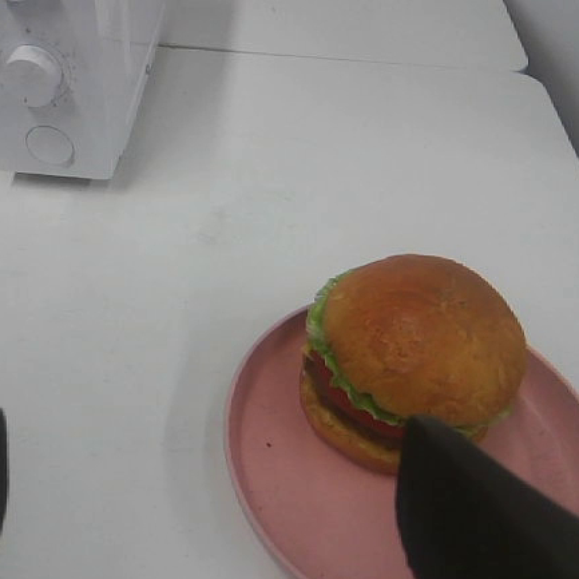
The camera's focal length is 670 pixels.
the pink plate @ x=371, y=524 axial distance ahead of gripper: 18.1cm
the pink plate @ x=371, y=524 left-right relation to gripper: Right
